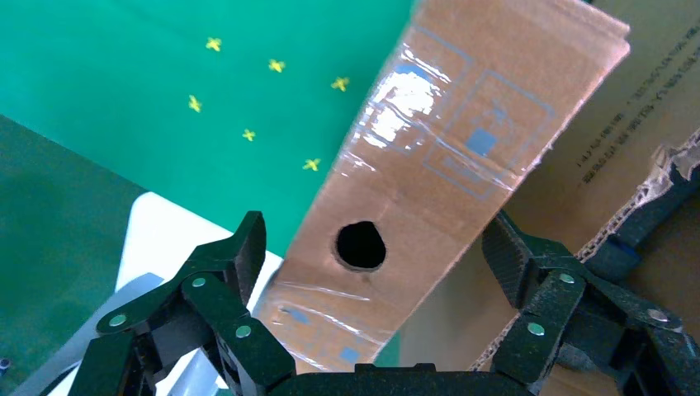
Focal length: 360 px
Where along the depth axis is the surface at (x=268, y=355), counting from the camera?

0.077 m.

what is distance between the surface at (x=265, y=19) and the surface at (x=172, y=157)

0.195 m.

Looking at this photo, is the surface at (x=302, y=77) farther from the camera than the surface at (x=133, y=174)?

No.

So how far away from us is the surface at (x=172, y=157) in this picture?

0.420 m.

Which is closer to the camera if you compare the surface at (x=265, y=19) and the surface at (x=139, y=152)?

The surface at (x=265, y=19).

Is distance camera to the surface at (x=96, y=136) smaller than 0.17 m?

No.

